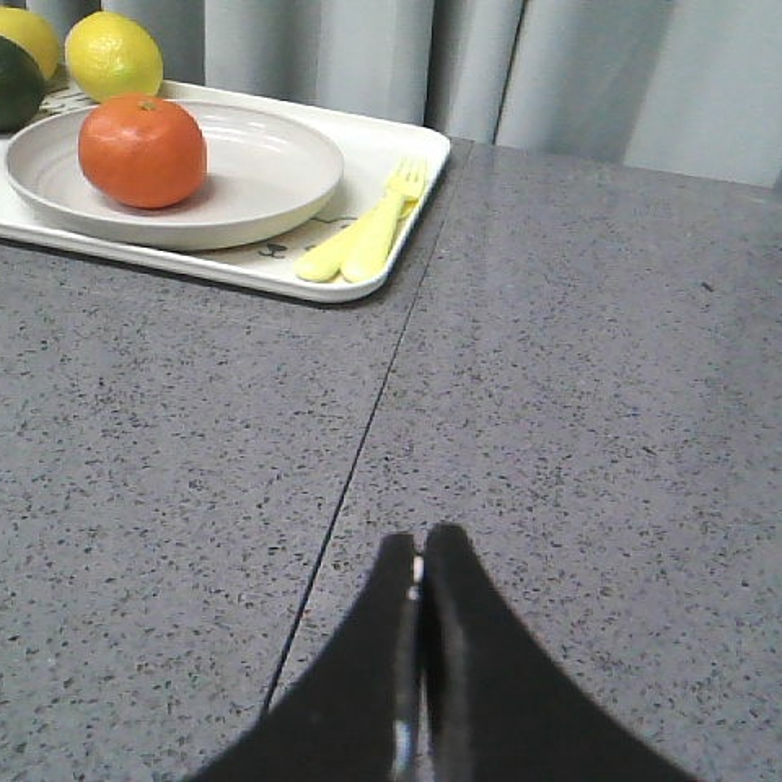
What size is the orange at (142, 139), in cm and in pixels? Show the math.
True size ≈ 6.7 cm
Edge pixels: (142, 93), (142, 207)
Size in the image = 207 - 93 = 114 px
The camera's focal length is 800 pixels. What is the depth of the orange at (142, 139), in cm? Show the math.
Distance = focal length · true size / size in the image = 800 · 6.7 / 114 = 47.0 cm
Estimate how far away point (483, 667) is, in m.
0.08
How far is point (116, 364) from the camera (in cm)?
36.9
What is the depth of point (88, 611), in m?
0.26
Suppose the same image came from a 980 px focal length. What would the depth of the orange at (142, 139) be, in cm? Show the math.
Distance = focal length · true size / size in the image = 980 · 6.7 / 114 = 57.6 cm
